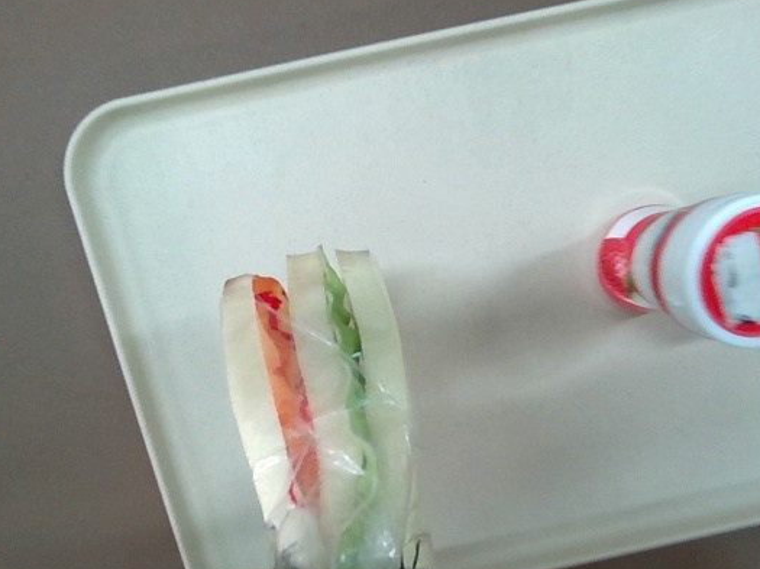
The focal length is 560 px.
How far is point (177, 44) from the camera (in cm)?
24.7
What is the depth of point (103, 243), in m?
0.257
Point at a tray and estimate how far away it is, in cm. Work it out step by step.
Location: (475, 152)
Edges: (442, 33), (555, 567)
Size in pixels = √((555 - 442)² + (567 - 33)²) = 546 px
True size ≈ 26.7 cm
Distance = focal length · true size / size in pixels = 560 · 26.7 / 546 = 27.4 cm
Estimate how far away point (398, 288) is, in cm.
26.7
